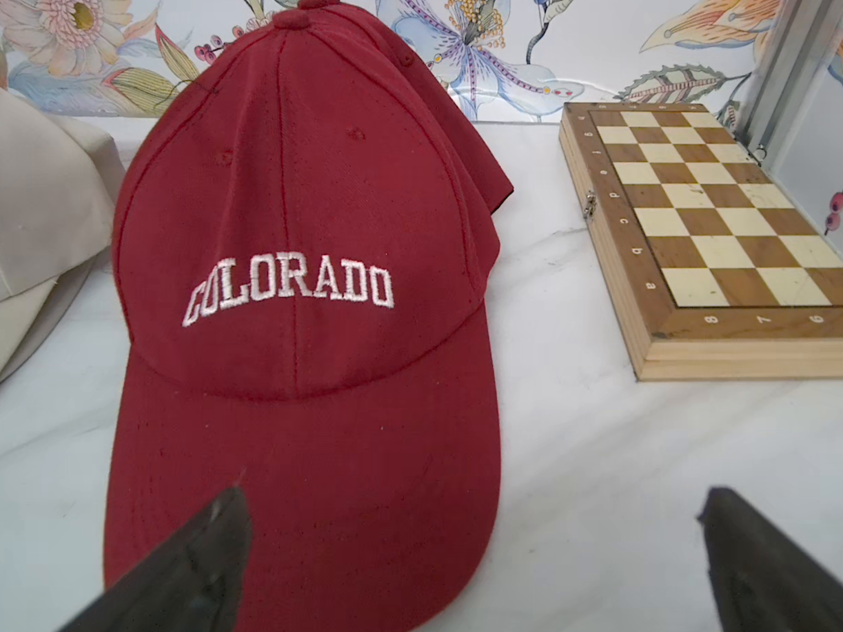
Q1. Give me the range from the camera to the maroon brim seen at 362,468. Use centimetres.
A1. 17.2

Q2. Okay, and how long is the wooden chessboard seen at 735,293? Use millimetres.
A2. 229

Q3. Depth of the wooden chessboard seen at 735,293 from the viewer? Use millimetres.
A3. 233

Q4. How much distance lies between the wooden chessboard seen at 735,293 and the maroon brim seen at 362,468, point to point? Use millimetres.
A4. 192

